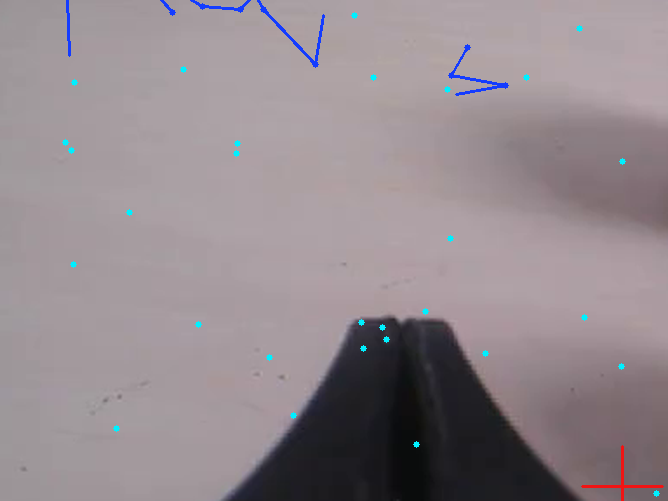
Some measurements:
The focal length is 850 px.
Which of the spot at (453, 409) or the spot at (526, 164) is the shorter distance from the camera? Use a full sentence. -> Looking at the spot at (453, 409) and the spot at (526, 164), what sits nearer the lens is the spot at (453, 409).
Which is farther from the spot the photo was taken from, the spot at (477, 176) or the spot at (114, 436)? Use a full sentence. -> Measured from the camera, the farther of the spot at (477, 176) and the spot at (114, 436) is the spot at (477, 176).
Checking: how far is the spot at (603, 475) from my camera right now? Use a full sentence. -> The z-distance from the camera to the spot at (603, 475) is 31.0 cm.
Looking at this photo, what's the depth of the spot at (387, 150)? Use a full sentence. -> From the viewpoint of this photo, the spot at (387, 150) is 45.3 cm away.
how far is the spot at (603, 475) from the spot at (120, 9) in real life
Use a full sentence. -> The spot at (120, 9) and the spot at (603, 475) are 41.8 cm apart.
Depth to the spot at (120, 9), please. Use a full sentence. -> Relative to the camera, the spot at (120, 9) sits at a depth of 56.1 cm.
